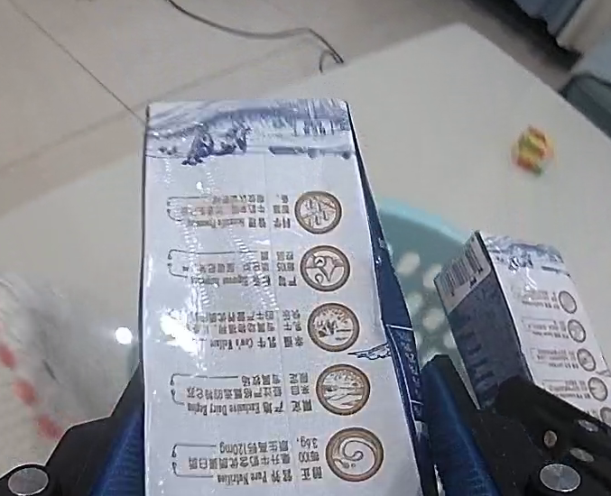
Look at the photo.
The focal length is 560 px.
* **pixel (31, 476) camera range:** 74 mm
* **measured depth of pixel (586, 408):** 182 mm
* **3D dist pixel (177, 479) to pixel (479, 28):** 2550 mm
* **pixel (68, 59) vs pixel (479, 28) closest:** pixel (68, 59)
